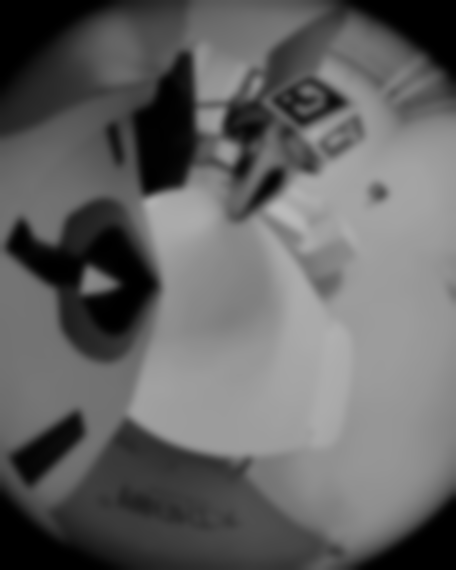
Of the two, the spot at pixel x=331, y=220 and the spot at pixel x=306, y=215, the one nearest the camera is the spot at pixel x=331, y=220.
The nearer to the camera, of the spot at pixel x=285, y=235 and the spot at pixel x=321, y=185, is the spot at pixel x=285, y=235.
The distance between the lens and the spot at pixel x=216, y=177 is 1764 mm.
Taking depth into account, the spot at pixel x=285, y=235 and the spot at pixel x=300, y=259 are 177 mm apart.
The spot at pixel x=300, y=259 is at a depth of 757 mm.
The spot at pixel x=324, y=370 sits 264 mm from the camera.
